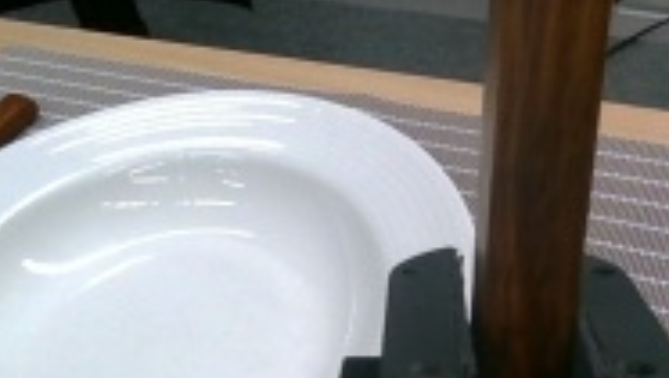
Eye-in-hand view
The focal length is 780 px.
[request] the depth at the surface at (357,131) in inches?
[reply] 11.4
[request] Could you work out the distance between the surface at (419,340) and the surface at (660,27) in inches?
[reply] 66.1
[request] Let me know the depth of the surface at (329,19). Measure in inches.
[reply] 71.6
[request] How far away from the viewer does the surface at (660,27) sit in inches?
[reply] 62.4
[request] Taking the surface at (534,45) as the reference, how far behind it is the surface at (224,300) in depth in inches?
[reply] 7.8
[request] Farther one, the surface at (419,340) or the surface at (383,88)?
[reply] surface at (383,88)
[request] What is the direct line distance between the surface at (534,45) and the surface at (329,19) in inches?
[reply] 70.2
